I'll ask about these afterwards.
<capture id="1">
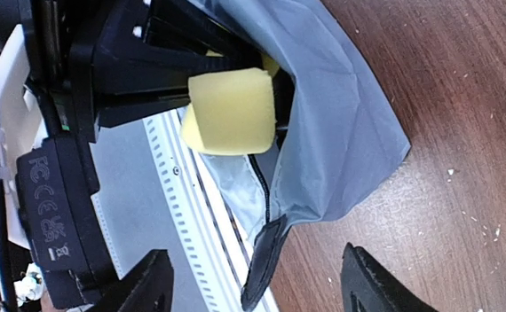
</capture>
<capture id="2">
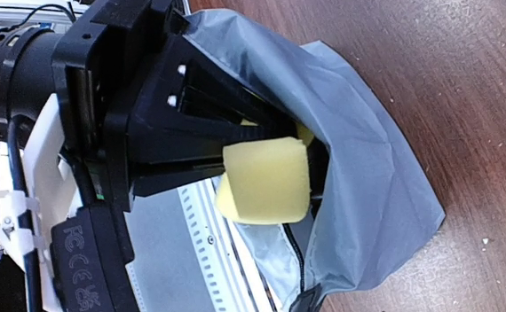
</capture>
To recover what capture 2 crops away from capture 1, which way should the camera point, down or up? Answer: down
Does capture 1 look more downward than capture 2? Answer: yes
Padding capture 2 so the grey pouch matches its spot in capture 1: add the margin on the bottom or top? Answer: bottom
